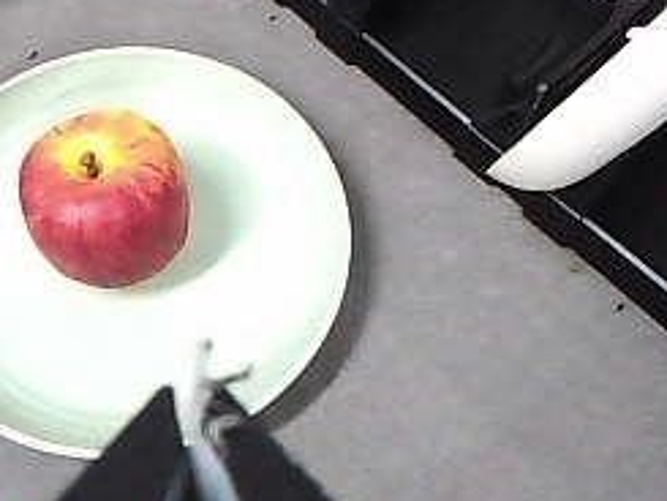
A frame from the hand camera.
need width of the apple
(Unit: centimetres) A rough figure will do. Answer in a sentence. To grasp the apple, the gripper must open about 7 cm.
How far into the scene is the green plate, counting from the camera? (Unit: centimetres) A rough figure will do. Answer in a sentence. The camera is separated from the green plate by 53 cm.
